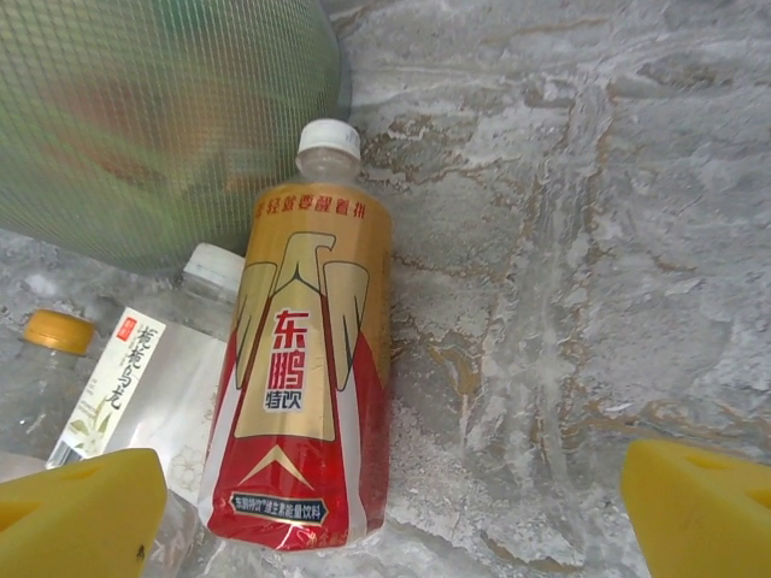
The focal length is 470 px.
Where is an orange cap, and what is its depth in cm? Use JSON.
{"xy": [58, 331], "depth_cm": 24.4}
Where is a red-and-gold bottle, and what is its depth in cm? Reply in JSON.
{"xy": [307, 373], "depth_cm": 16.9}
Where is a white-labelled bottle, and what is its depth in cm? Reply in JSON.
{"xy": [145, 385], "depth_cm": 21.0}
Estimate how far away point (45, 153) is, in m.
0.17
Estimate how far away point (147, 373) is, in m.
0.21
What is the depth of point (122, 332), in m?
0.22
